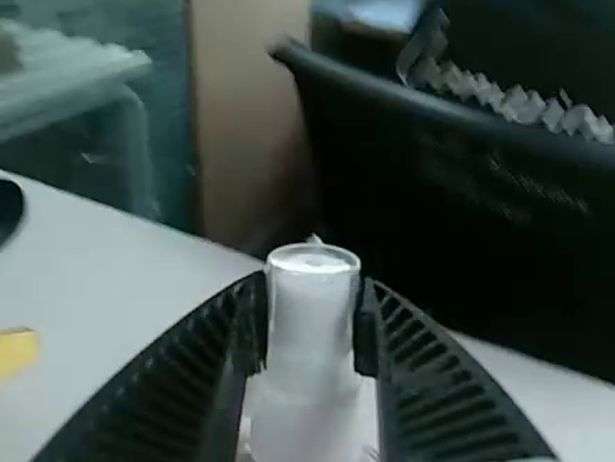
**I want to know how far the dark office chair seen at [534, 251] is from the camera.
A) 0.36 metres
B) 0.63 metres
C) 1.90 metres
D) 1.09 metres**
B

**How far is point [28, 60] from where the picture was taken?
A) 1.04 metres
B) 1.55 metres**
A

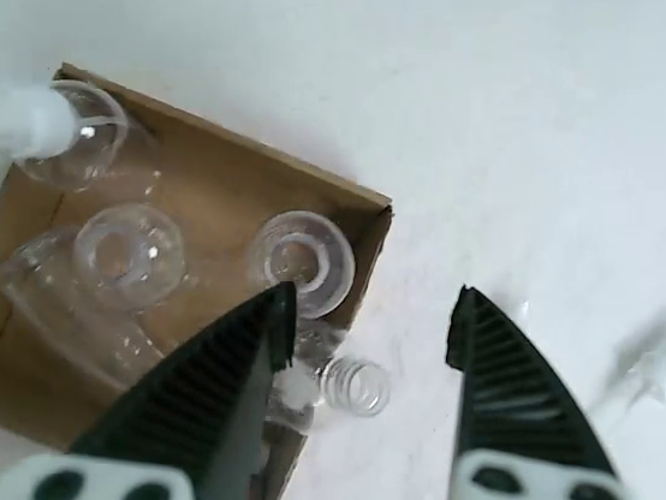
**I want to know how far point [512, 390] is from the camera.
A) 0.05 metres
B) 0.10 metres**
B

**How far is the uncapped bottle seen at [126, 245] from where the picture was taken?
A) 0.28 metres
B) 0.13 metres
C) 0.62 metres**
A

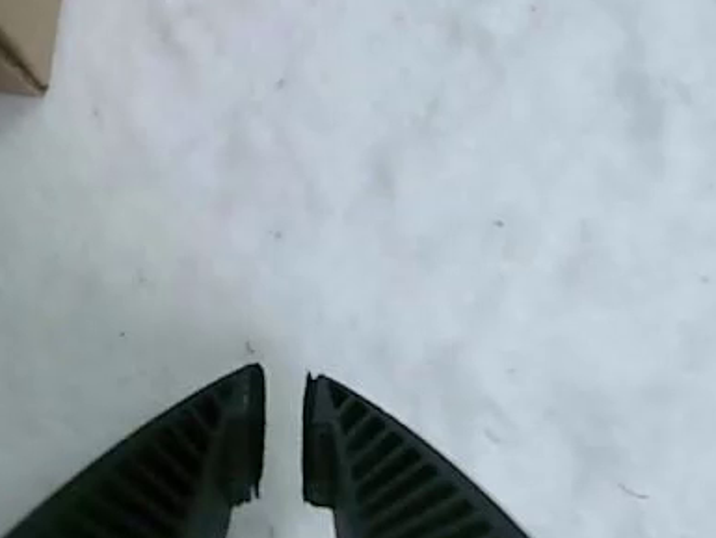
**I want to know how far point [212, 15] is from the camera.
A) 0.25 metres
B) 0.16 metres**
B

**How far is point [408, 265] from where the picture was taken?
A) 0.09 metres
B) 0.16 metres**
B

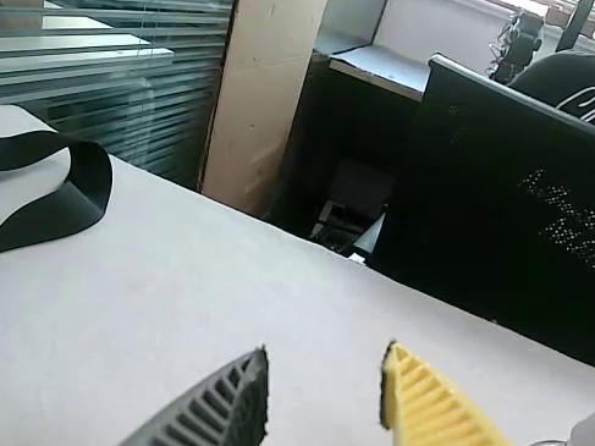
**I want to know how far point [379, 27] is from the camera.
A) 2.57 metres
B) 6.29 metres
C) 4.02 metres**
A

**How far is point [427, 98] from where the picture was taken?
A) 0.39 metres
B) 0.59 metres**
B

